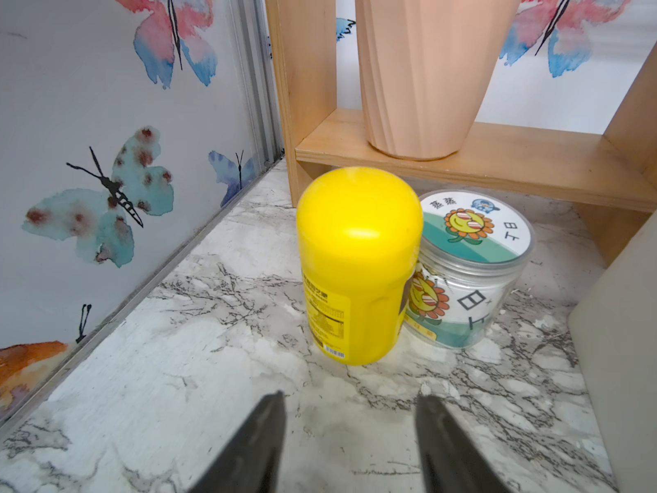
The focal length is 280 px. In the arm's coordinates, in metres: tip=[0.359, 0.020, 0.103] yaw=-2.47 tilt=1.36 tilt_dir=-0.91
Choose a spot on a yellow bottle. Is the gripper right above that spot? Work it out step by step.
Yellow bottle: pixel (356, 264)
Where the gripper would land: (341, 484)
Error right in the picture ≈ 0.004 m
Error up in the picture ≈ 0.057 m
Picture right, in the arm's axes = (cos(yaw), sin(yaw)) = (cos(-2.47), sin(-2.47)) = (-0.783, -0.622)
Picture up, in the arm's axes = (-sin(yaw), cos(yaw)) = (0.622, -0.783)
Move = error right × picture right + error up × picture up = 0.004 × (-0.783, -0.622) + 0.057 × (0.622, -0.783) = (0.032, -0.047) m
New position = tip + move = (0.359, 0.020) + (0.032, -0.047) = (0.391, -0.027) m
Length of the move = √(0.032² + (-0.047)²) = 0.057 m
Lined up (within 0.02 m)? 0.057 ≥ 0.02, so no
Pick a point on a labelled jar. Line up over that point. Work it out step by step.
Labelled jar: pixel (475, 238)
Where the gripper would land: (341, 484)
Error right in the picture ≈ 0.080 m
Error up in the picture ≈ 0.094 m
Picture right, in the arm's axes = (cos(yaw), sin(yaw)) = (cos(-2.47), sin(-2.47)) = (-0.783, -0.622)
Picture up, in the arm's axes = (-sin(yaw), cos(yaw)) = (0.622, -0.783)
Move = error right × picture right + error up × picture up = 0.080 × (-0.783, -0.622) + 0.094 × (0.622, -0.783) = (-0.004, -0.123) m
New position = tip + move = (0.359, 0.020) + (-0.004, -0.123) = (0.355, -0.103) m
Length of the move = √((-0.004)² + (-0.123)²) = 0.123 m
Lined up before moving (within 0.02 m)? 0.123 ≥ 0.02, so no
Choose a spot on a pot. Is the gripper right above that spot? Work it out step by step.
Pot: pixel (419, 77)
Where the gripper would land: (341, 484)
Error right in the picture ≈ 0.054 m
Error up in the picture ≈ 0.203 m
Picture right, in the arm's axes = (cos(yaw), sin(yaw)) = (cos(-2.47), sin(-2.47)) = (-0.783, -0.622)
Picture up, in the arm's axes = (-sin(yaw), cos(yaw)) = (0.622, -0.783)
Move = error right × picture right + error up × picture up = 0.054 × (-0.783, -0.622) + 0.203 × (0.622, -0.783) = (0.084, -0.193) m
New position = tip + move = (0.359, 0.020) + (0.084, -0.193) = (0.443, -0.173) m
Length of the move = √(0.084² + (-0.193)²) = 0.210 m
Lined up (within 0.02 m)? 0.210 ≥ 0.02, so no
